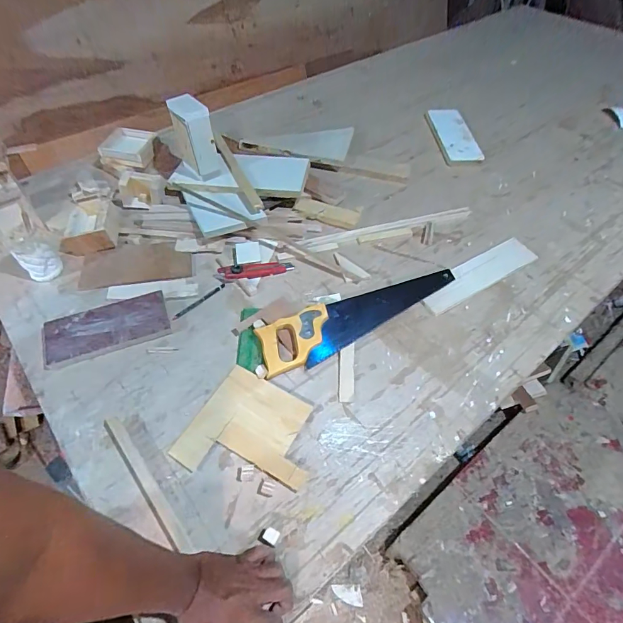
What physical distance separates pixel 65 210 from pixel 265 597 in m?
0.94

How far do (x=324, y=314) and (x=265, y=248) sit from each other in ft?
0.76

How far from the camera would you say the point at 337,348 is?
720 millimetres

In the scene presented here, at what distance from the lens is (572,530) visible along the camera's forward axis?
108.9cm

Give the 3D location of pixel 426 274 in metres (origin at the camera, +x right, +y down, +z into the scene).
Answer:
(0.237, -0.077, 0.826)

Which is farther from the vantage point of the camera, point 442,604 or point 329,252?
point 442,604

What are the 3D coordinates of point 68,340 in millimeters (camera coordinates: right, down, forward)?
(-433, 52, 718)

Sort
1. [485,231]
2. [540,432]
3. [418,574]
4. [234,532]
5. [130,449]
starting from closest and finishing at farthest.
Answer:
1. [234,532]
2. [130,449]
3. [485,231]
4. [418,574]
5. [540,432]

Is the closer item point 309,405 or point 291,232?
point 309,405

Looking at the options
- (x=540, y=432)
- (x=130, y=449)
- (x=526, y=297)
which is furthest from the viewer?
(x=540, y=432)

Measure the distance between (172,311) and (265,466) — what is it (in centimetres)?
35.5

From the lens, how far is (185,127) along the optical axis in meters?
0.91

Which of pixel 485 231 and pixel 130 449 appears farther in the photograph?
pixel 485 231

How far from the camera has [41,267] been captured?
81.2cm

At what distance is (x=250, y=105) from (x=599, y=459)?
1.56 meters

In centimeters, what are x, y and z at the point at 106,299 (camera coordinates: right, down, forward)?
(-39.9, -2.3, 78.4)

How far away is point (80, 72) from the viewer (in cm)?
143.1

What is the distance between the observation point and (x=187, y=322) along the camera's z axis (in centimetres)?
75.6

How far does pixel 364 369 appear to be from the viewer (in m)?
0.70

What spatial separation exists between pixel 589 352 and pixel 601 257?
2.599 ft

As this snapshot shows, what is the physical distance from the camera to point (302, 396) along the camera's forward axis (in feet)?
2.21

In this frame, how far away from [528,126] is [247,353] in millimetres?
1139

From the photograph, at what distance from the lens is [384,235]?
0.90m
